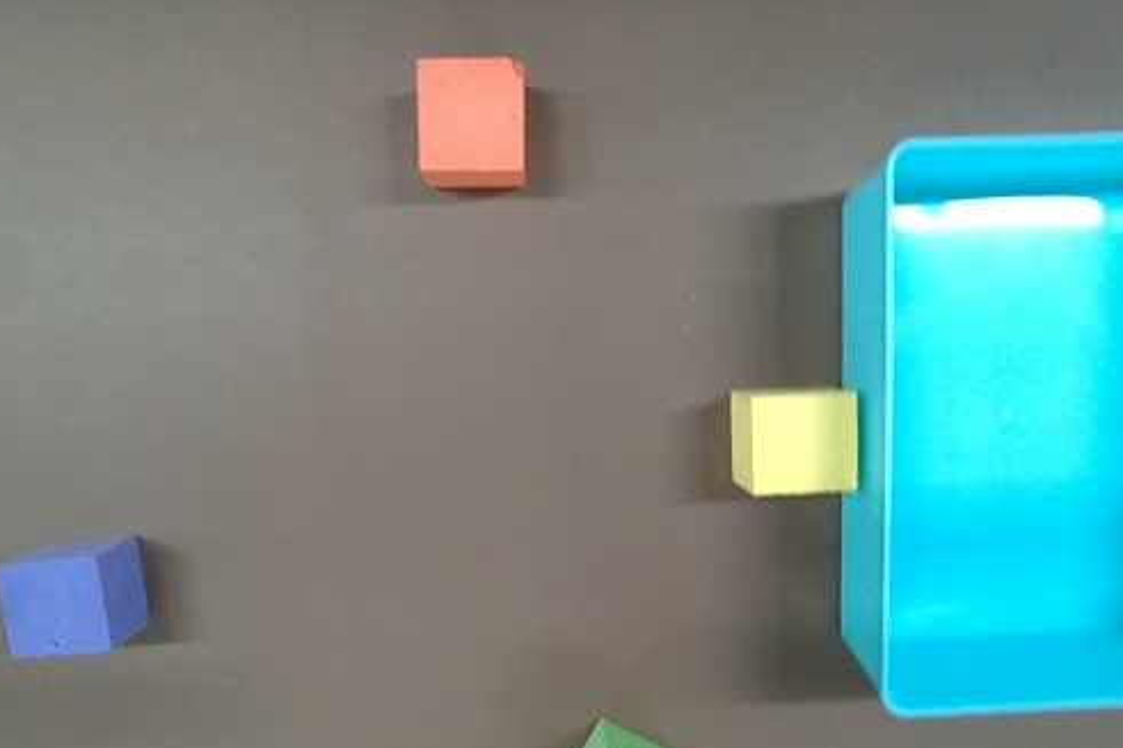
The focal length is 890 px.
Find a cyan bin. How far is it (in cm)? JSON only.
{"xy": [1030, 669], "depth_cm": 55.3}
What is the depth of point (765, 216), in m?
0.568
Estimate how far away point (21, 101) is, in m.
0.547
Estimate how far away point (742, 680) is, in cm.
61.3
